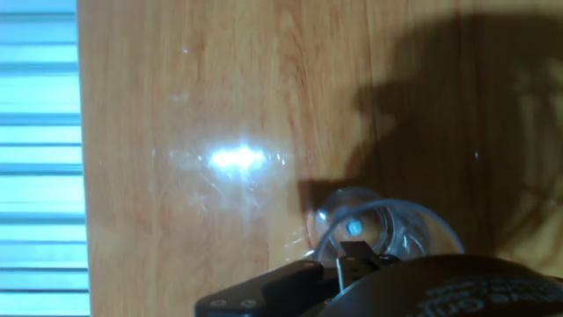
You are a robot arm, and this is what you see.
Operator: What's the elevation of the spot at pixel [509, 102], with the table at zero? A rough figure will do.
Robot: Its height is 0 centimetres.
